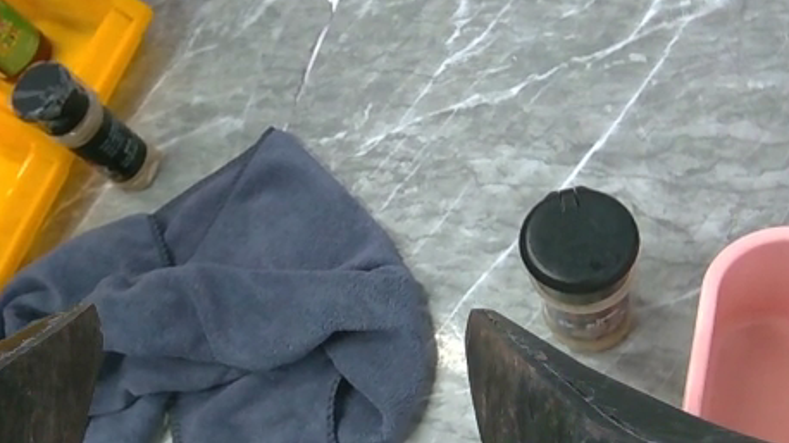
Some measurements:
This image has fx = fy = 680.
how far is the black-capped jar seen at (x=577, y=238) in front of gripper along the direction its pointing
roughly 76 millimetres
I'm aiming for the black-capped jar seen at (x=577, y=238): left or right from here?
right
Is the gripper going to be short of the grey cloth seen at (x=264, y=316) even after moving 300 millimetres in the direction it points?
no
does the gripper need to shift right to line up with the grey cloth seen at (x=264, y=316)
no
